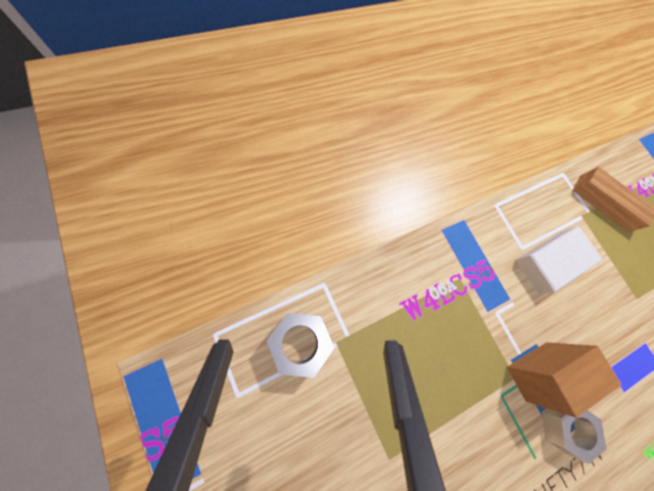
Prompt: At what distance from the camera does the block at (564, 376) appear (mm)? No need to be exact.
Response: 189 mm

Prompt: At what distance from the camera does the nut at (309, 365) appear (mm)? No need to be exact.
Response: 190 mm

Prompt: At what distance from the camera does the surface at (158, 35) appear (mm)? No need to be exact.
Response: 345 mm

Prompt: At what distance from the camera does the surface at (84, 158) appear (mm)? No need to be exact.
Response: 228 mm

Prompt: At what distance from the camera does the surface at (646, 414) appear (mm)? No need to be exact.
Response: 233 mm

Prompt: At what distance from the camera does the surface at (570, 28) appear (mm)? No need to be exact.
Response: 344 mm

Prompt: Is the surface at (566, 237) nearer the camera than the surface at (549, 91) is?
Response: yes

